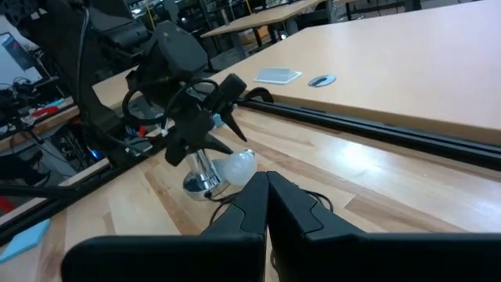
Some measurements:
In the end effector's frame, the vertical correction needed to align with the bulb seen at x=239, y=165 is 138 mm down.
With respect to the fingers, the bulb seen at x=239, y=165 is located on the left.
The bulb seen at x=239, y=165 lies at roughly 432 mm from the camera.
